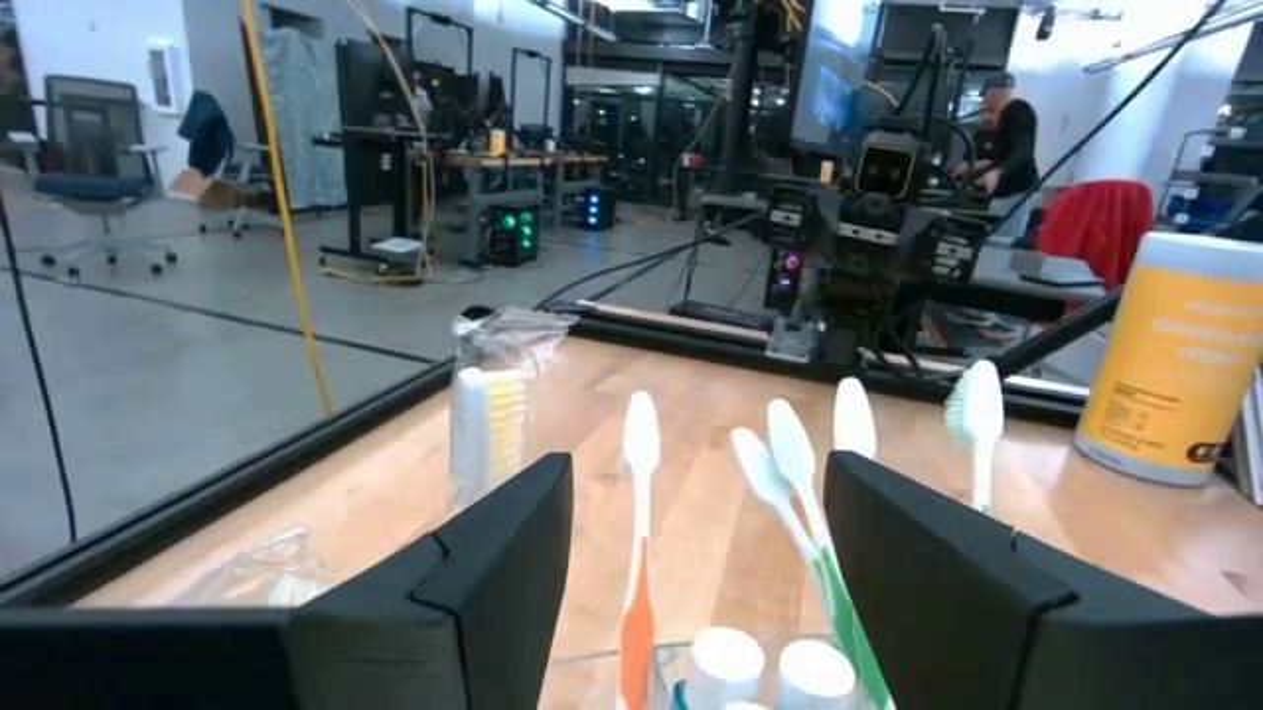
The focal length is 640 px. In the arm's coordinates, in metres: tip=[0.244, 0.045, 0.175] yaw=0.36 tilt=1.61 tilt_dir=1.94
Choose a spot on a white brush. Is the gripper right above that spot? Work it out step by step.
White brush: pixel (853, 411)
Spot straight below the gripper: below the image
Error right in the image ≈ 0.069 m
Error up in the image ≈ 0.113 m
Image right, in the arm's axes = (cos(yaw), sin(yaw)) = (cos(0.36), sin(0.36)) = (0.936, 0.352)
Image up, in the arm's axes = (-sin(yaw), cos(yaw)) = (-0.352, 0.936)
Move = error right * image right + error up * image up = 0.069 * (0.936, 0.352) + 0.113 * (-0.352, 0.936) = (0.025, 0.130) m
Target = tip + move = (0.244, 0.045) + (0.025, 0.130) = (0.269, 0.175) m
Distance to move = sqrt(0.025^2 + 0.130^2) = 0.132 m
Lined up (within 0.02 m)? 0.132 >= 0.02, so no
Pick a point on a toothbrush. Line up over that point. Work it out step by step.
Toothbrush: pixel (975, 403)
Spot straight below the gripper: below the image
Error right in the image ≈ 0.115 m
Error up in the image ≈ 0.118 m
Image right, in the arm's axes = (cos(yaw), sin(yaw)) = (cos(0.36), sin(0.36)) = (0.936, 0.352)
Image up, in the arm's axes = (-sin(yaw), cos(yaw)) = (-0.352, 0.936)
Move = error right * image right + error up * image up = 0.115 * (0.936, 0.352) + 0.118 * (-0.352, 0.936) = (0.066, 0.151) m
Target = tip + move = (0.244, 0.045) + (0.066, 0.151) = (0.310, 0.196) m
Distance to move = sqrt(0.066^2 + 0.151^2) = 0.165 m
Lined up before moving (within 0.02 m)? 0.165 >= 0.02, so no
